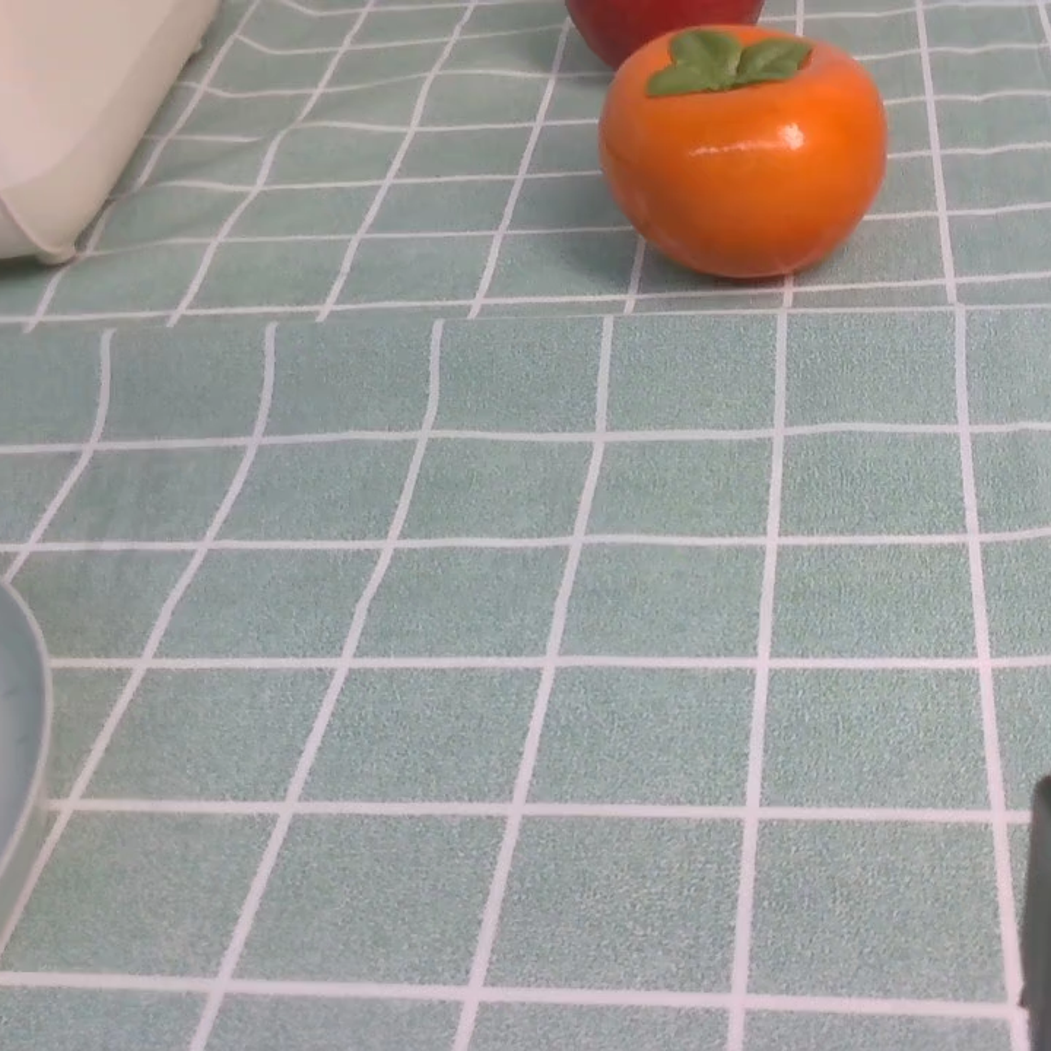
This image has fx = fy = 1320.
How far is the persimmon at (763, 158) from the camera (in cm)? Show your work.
Physical size ~ 8.3 cm
Edge pixels: (610, 86), (868, 208)
Apparent size = sqrt((868 - 610)**2 + (208 - 86)**2) = 285 px
Depth = focal length * physical size / apparent size = 1320 * 8.3 / 285 = 38.4 cm
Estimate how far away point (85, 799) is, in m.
0.28
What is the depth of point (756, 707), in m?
0.28
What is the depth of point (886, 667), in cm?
28.5
